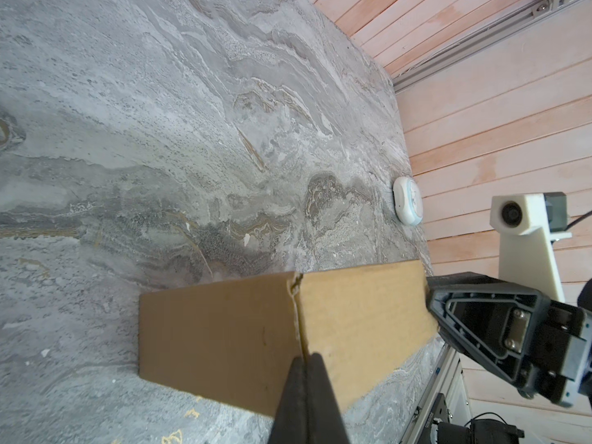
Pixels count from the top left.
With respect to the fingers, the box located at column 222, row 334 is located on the left.
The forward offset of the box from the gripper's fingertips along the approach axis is 1.2 in.
